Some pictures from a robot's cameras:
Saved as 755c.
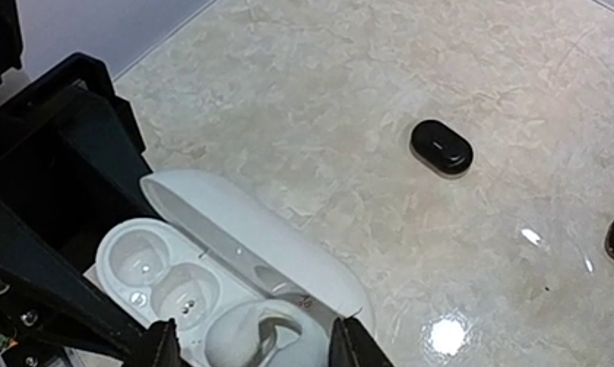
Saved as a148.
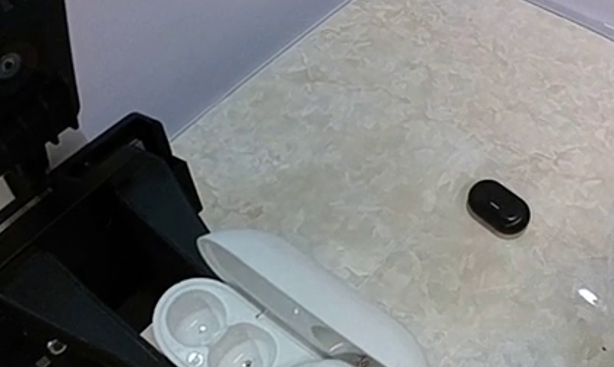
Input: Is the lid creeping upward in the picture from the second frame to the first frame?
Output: yes
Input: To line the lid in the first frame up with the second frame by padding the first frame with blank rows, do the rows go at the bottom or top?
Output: top
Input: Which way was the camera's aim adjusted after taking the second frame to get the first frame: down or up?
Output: down
